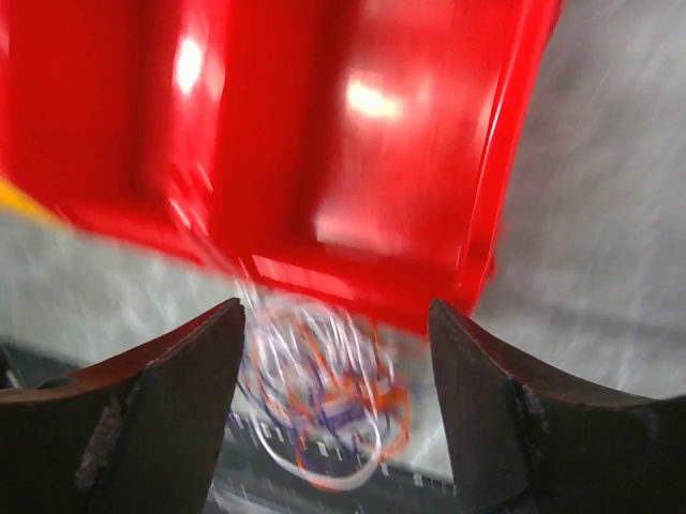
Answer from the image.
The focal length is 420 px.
the spot at pixel [623, 228] camera depth	19.4 centimetres.
the spot at pixel [153, 306] depth estimate	29.5 centimetres.
the spot at pixel [477, 67] ↔ the spot at pixel [153, 306] distance	25.4 centimetres.
